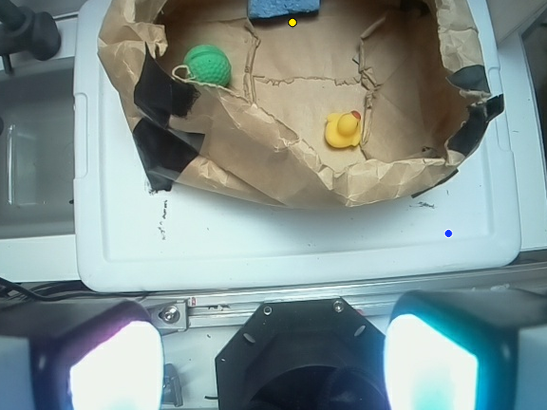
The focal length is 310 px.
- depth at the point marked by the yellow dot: 0.300 meters
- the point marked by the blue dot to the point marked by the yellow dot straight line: 0.250 meters
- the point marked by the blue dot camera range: 0.289 meters
